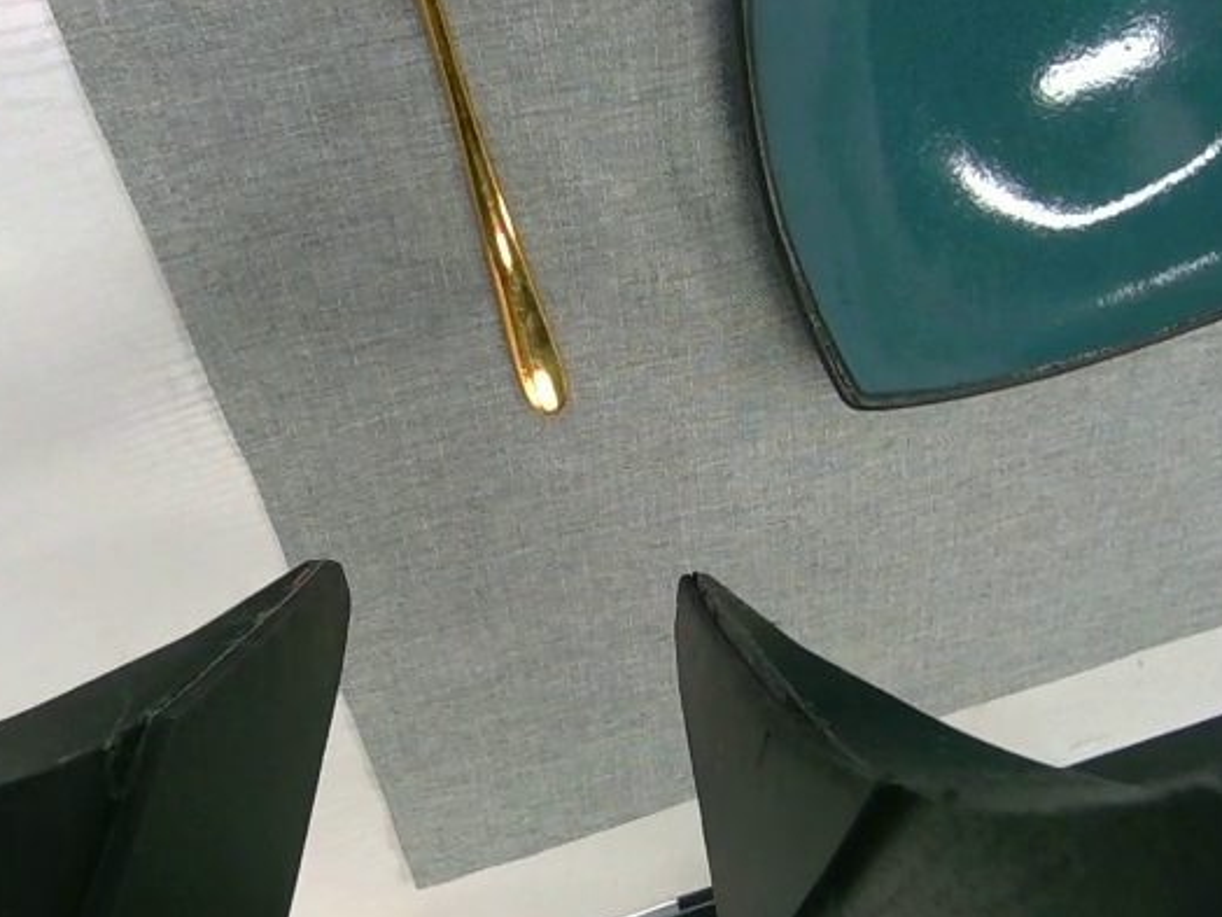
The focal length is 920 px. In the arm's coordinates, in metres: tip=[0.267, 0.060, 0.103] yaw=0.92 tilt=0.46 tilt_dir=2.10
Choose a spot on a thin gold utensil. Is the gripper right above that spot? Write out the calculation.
Thin gold utensil: at (525, 323)
Where the gripper would land: (455, 392)
Error right in the picture ≈ 0.018 m
Error up in the picture ≈ 0.018 m
Picture right, in the arm's axes = (cos(yaw), sin(yaw)) = (cos(0.92), sin(0.92)) = (0.606, 0.796)
Picture up, in the arm's axes = (-sin(yaw), cos(yaw)) = (-0.796, 0.606)
Move = error right * picture right + error up * picture up = 0.018 * (0.606, 0.796) + 0.018 * (-0.796, 0.606) = (-0.003, 0.025) m
Goal = tip + move = (0.267, 0.060) + (-0.003, 0.025) = (0.264, 0.085) m
Length of the move = sqrt((-0.003)^2 + 0.025^2) = 0.025 m
Lined up (within 0.02 m)? 0.025 >= 0.02, so no
